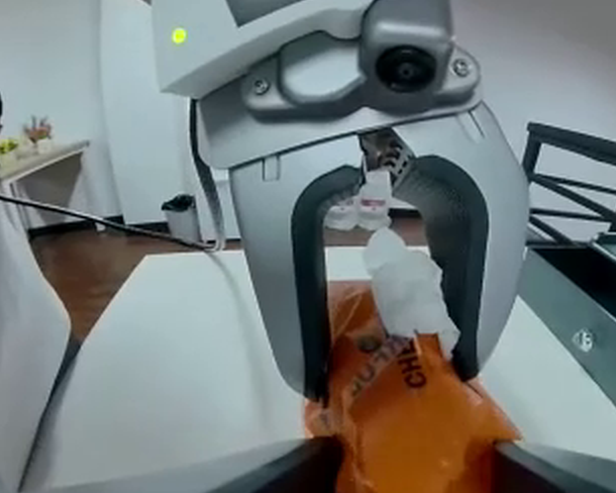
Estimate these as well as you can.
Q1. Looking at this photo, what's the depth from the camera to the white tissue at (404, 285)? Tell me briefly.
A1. 11.4 centimetres from the camera.

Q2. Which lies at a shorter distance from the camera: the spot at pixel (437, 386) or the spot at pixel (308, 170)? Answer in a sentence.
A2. The spot at pixel (437, 386) sits closer.

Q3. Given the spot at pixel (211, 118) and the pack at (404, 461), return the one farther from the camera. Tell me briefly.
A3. The spot at pixel (211, 118), I'd say.

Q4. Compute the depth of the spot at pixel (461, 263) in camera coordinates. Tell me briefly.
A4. 11.4 centimetres, roughly.

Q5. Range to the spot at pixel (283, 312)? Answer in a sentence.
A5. It's 12.1 centimetres away.

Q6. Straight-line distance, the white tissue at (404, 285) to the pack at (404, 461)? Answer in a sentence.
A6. It's about 6.5 centimetres.

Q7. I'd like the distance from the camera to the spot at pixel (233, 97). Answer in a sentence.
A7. The spot at pixel (233, 97) sits about 11.3 centimetres away.

